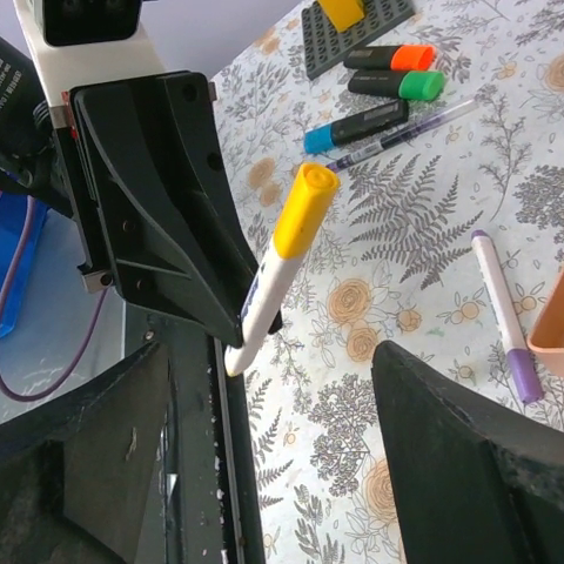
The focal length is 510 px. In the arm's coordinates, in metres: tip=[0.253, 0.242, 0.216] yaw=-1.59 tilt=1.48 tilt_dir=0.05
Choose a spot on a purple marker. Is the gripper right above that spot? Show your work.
Purple marker: at (511, 322)
Where the gripper would land: (496, 478)
Gap right in the picture ~ 0.033 m
Gap up in the picture ~ 0.087 m
Picture right, in the arm's axes = (cos(yaw), sin(yaw)) = (cos(-1.59), sin(-1.59)) = (-0.019, -1.000)
Picture up, in the arm's axes = (-sin(yaw), cos(yaw)) = (1.000, -0.019)
Move = gap right * picture right + gap up * picture up = 0.033 * (-0.019, -1.000) + 0.087 * (1.000, -0.019) = (0.086, -0.035) m
New position = tip + move = (0.253, 0.242) + (0.086, -0.035) = (0.339, 0.207) m
Length of the move = sqrt(0.086**2 + (-0.035)**2) = 0.093 m
Lined up (within 0.02 m)? 0.093 >= 0.02, so no
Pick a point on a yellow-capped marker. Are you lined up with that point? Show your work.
Yellow-capped marker: at (314, 187)
Where the gripper would land: (496, 478)
Gap right in the picture ~ 0.030 m (as if seen from straight overhead; perspective puts the point's pixel left of the landing spot)
Gap up in the picture ~ 0.033 m
Picture right, in the arm's axes = (cos(yaw), sin(yaw)) = (cos(-1.59), sin(-1.59)) = (-0.019, -1.000)
Picture up, in the arm's axes = (-sin(yaw), cos(yaw)) = (1.000, -0.019)
Move = gap right * picture right + gap up * picture up = 0.030 * (-0.019, -1.000) + 0.033 * (1.000, -0.019) = (0.032, -0.031) m
New position = tip + move = (0.253, 0.242) + (0.032, -0.031) = (0.285, 0.211) m
Length of the move = sqrt(0.032**2 + (-0.031)**2) = 0.045 m
Lined up (within 0.02 m)? 0.045 >= 0.02, so no
